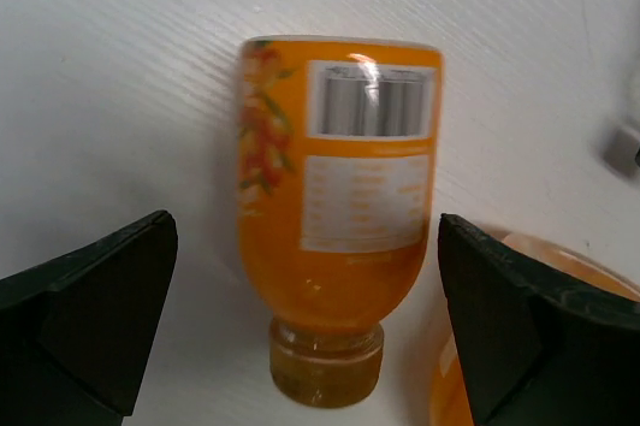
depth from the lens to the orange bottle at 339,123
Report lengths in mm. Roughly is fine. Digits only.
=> 121
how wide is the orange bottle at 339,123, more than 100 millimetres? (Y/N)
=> N
